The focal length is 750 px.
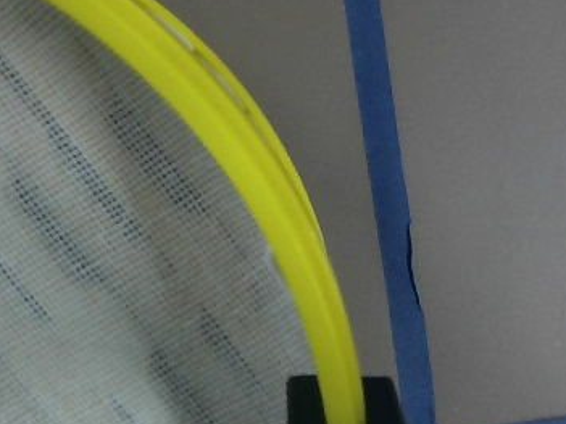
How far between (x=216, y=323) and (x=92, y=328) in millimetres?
28

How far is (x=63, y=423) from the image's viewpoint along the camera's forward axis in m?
0.174

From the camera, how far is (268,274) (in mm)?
161

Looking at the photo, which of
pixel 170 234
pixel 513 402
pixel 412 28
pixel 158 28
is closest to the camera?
pixel 158 28

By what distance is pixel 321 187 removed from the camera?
0.685 ft

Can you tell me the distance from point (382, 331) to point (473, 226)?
0.130 ft

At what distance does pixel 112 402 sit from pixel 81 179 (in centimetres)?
5.2

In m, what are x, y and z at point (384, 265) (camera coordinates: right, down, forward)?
(0.029, 0.015, 0.214)

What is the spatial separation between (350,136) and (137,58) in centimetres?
10.1

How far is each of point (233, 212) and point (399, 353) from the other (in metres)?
0.086

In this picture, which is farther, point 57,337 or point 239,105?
point 57,337

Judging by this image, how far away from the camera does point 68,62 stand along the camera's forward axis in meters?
0.148

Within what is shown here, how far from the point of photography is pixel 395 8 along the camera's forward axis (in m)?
0.201

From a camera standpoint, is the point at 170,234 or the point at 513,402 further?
the point at 513,402

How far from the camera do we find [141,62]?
0.115m

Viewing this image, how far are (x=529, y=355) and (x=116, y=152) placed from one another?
13.7cm

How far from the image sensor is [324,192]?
0.209 metres

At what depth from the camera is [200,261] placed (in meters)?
0.163

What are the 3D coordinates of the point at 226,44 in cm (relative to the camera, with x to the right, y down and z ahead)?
(-1.5, -4.6, 20.0)

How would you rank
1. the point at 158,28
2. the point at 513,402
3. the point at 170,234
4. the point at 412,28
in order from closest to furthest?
the point at 158,28 < the point at 170,234 < the point at 412,28 < the point at 513,402

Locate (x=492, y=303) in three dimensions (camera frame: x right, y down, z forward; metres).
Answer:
(0.061, 0.026, 0.218)

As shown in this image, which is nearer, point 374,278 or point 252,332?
point 252,332

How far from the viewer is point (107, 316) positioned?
6.63 inches
